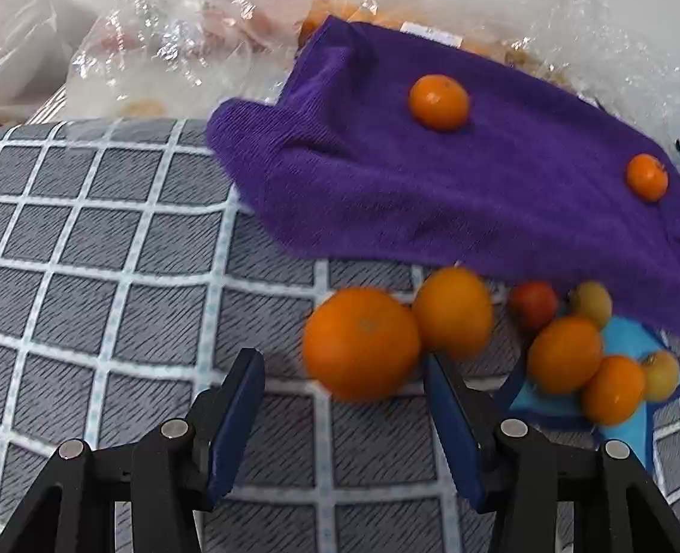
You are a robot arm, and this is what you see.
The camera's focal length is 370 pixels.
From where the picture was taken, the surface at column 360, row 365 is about 10.9 centimeters away.
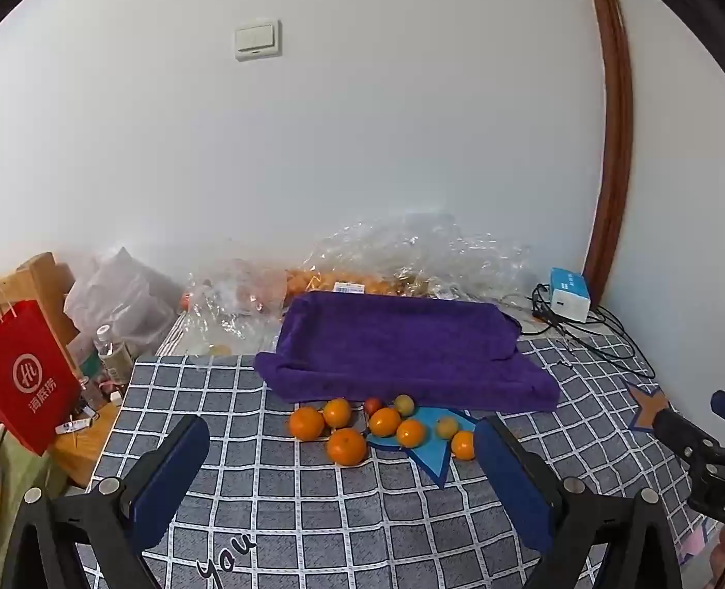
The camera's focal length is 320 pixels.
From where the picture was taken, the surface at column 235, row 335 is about 46.4 centimeters away.
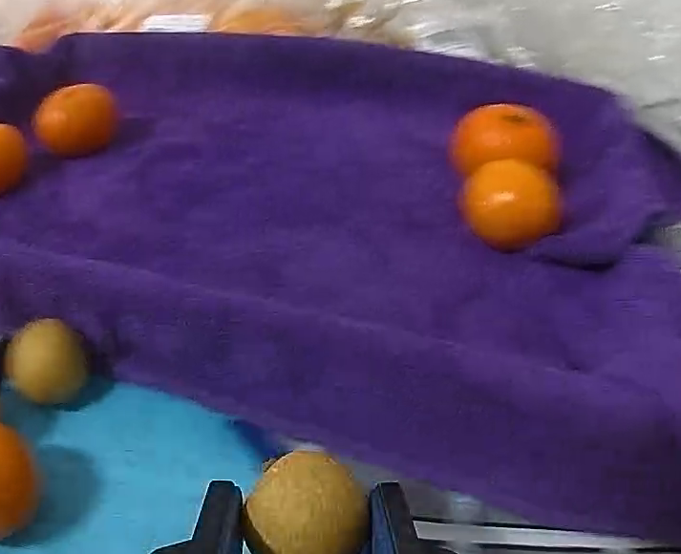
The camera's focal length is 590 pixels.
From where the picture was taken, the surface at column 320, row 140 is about 27.8 centimeters away.
